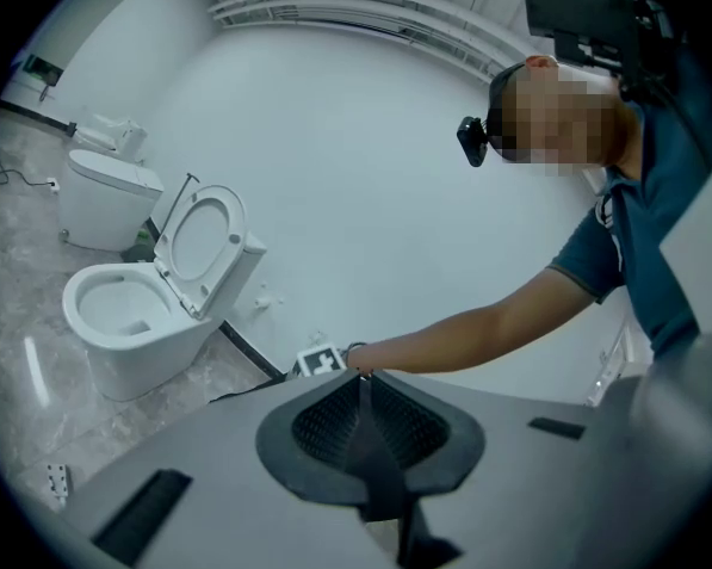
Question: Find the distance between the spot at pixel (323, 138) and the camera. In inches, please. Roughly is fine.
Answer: 32 inches

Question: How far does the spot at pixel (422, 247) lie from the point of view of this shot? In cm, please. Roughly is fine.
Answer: 86 centimeters

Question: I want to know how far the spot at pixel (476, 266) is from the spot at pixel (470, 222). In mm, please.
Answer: 241 millimeters

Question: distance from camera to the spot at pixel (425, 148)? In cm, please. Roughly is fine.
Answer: 81 centimeters

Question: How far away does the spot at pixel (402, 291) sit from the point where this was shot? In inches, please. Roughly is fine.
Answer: 35 inches

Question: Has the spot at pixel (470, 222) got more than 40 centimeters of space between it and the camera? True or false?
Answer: True

